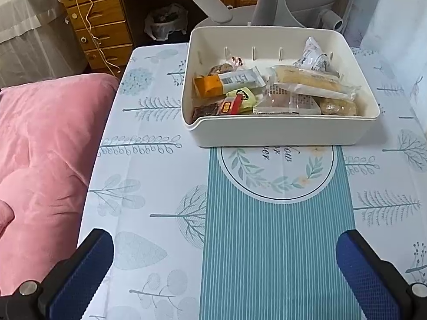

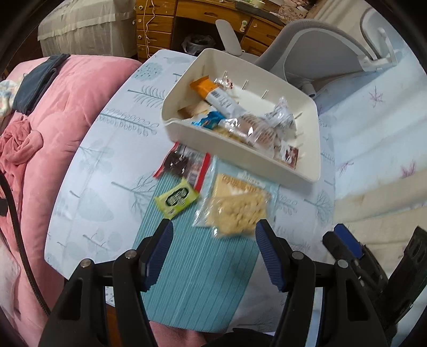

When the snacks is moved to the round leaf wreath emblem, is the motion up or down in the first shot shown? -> down
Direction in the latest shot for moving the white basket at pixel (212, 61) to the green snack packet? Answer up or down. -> down
